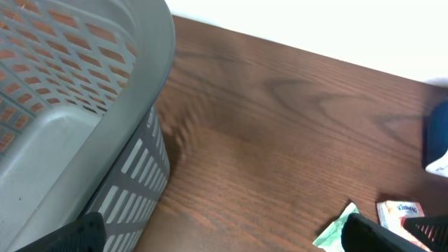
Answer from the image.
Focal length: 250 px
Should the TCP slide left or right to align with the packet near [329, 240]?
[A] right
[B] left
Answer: [A]
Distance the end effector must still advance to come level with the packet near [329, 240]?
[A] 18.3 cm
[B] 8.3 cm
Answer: [A]
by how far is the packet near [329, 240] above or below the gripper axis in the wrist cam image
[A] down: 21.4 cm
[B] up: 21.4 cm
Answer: [A]
